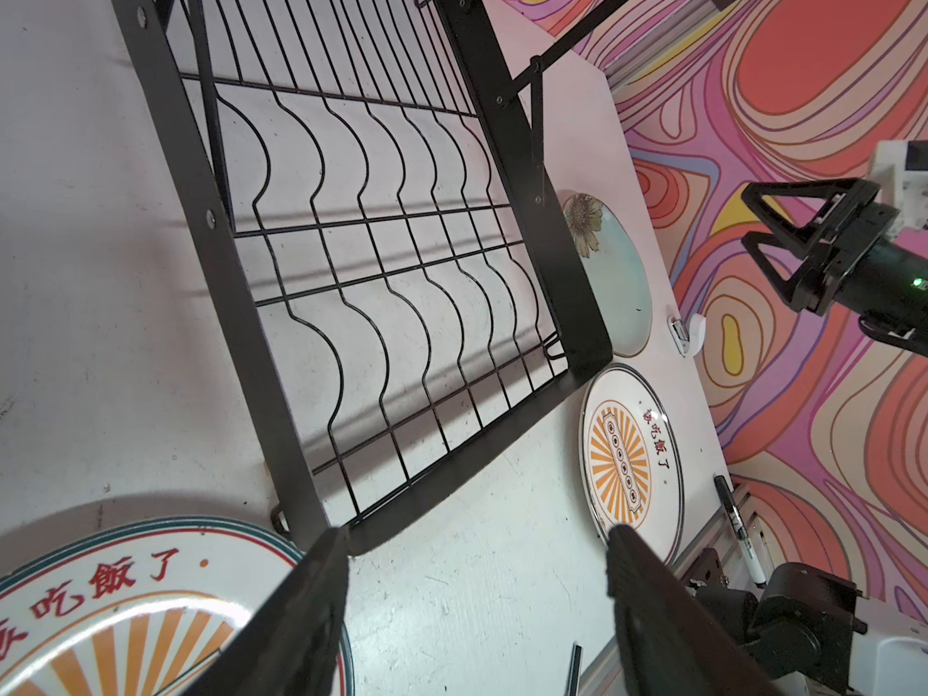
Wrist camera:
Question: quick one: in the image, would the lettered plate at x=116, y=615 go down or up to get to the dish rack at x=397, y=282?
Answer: Up

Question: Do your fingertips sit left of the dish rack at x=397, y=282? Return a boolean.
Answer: False

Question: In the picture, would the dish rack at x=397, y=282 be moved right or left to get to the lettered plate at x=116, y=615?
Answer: Left

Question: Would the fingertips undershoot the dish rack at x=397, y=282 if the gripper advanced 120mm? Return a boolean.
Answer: True

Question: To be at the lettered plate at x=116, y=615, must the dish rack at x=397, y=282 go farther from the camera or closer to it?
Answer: Closer

